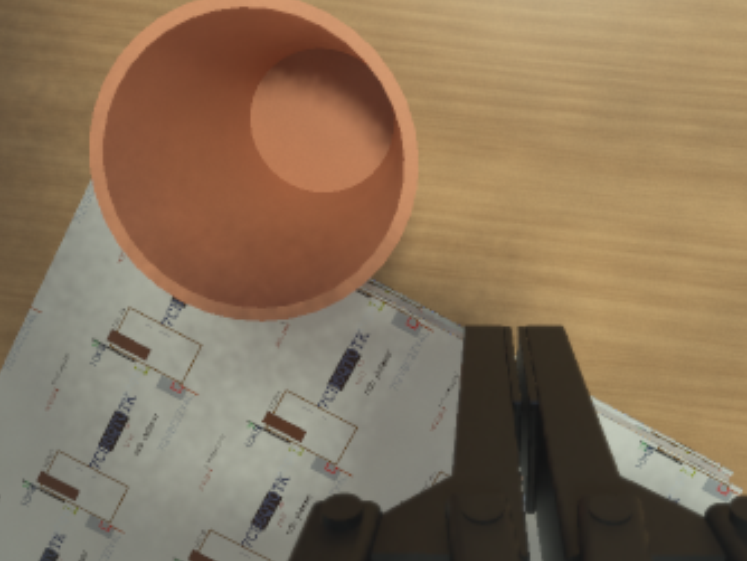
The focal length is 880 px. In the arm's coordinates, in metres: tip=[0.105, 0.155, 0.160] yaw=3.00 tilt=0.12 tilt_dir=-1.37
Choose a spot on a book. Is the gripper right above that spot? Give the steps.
Book: at (215, 454)
Spot straight below the gripper: (502, 215)
Offset right in the image ≈ -0.087 m
Offset up in the image ≈ -0.074 m
Image right, in the arm's axes = (cos(yaw), sin(yaw)) = (cos(3.00), sin(3.00)) = (-0.990, 0.141)
Image up, in the arm's axes = (-sin(yaw), cos(yaw)) = (-0.141, -0.990)
Move = offset right × image right + offset up × image up = -0.087 × (-0.990, 0.141) + (-0.074) × (-0.141, -0.990) = (0.097, 0.061) m
New position = tip + move = (0.105, 0.155) + (0.097, 0.061) = (0.202, 0.216) m
Length of the move = √(0.097² + 0.061²) = 0.115 m
Lined up (within 0.02 m)? 0.115 ≥ 0.02, so no
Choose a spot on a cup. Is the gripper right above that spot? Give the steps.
Cup: at (253, 157)
Spot straight below the gripper: (502, 215)
Offset right in the image ≈ -0.073 m
Offset up in the image ≈ 0.019 m
Image right, in the arm's axes = (cos(yaw), sin(yaw)) = (cos(3.00), sin(3.00)) = (-0.990, 0.141)
Image up, in the arm's axes = (-sin(yaw), cos(yaw)) = (-0.141, -0.990)
Move = offset right × image right + offset up × image up = -0.073 × (-0.990, 0.141) + 0.019 × (-0.141, -0.990) = (0.070, -0.029) m
New position = tip + move = (0.105, 0.155) + (0.070, -0.029) = (0.175, 0.126) m
Length of the move = √(0.070² + (-0.029)²) = 0.076 m
Lined up (within 0.02 m)? 0.076 ≥ 0.02, so no
